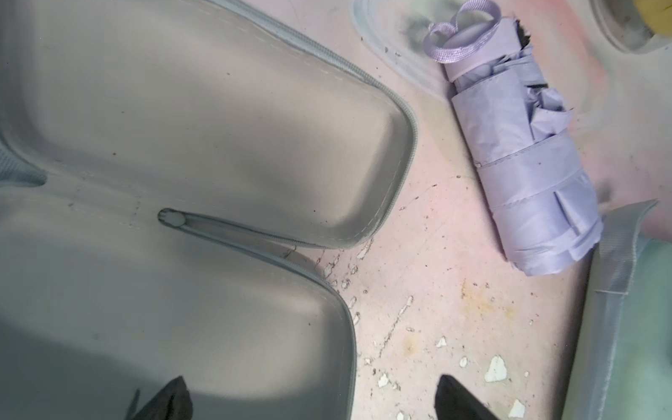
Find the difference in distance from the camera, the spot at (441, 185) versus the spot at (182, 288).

7 cm

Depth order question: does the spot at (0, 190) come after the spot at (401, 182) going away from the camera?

nope

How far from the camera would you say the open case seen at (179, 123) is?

14 cm

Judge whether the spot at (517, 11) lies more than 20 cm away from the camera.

yep

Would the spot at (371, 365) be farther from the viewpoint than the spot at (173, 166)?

yep

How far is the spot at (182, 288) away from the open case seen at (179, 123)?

8 cm

